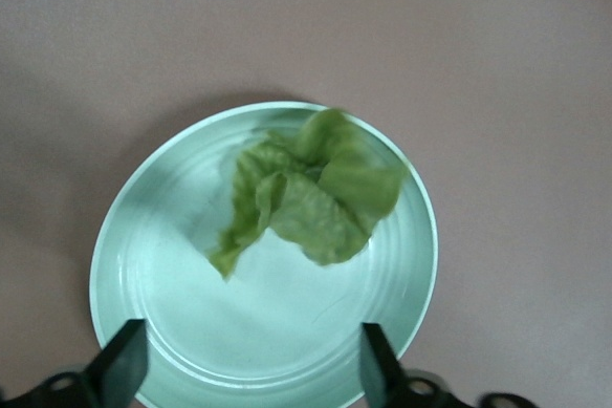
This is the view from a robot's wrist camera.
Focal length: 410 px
Can you see the lettuce? Answer yes or no.

yes

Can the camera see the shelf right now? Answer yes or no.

no

